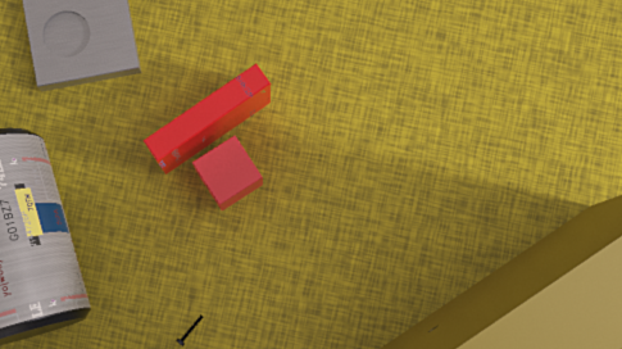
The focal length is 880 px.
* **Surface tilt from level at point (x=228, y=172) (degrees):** 0°
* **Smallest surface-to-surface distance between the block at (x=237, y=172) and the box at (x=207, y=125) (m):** 0.008 metres
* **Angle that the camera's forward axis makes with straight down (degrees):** 10°
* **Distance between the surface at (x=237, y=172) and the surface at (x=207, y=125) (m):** 0.034 metres
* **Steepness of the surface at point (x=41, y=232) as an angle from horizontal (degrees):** 49°
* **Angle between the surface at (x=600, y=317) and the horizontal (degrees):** 0°
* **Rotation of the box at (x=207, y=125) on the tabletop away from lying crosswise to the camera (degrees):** 35°
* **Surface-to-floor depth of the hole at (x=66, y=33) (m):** 0.003 metres
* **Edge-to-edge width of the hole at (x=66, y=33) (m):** 0.029 metres
